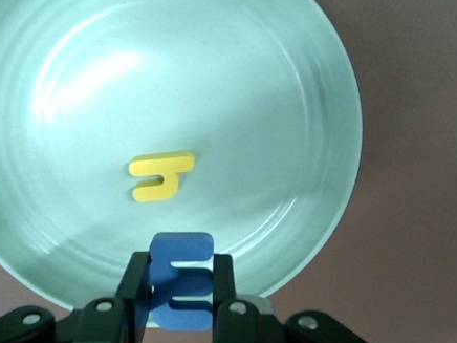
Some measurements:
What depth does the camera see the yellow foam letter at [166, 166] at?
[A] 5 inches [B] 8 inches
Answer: B
